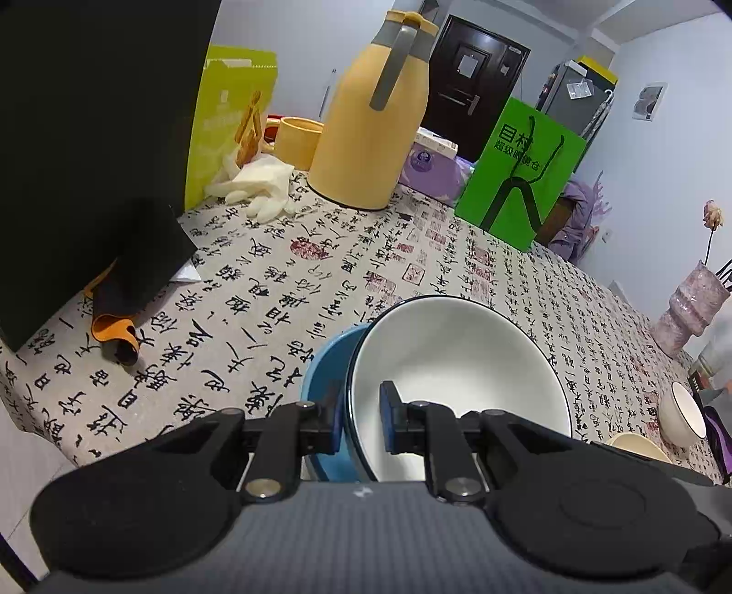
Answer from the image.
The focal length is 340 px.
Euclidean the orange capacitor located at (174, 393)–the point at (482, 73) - No orange capacitor visible
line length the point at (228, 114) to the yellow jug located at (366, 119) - 19.0cm
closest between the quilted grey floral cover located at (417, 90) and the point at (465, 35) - Not found
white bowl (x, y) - (457, 361)
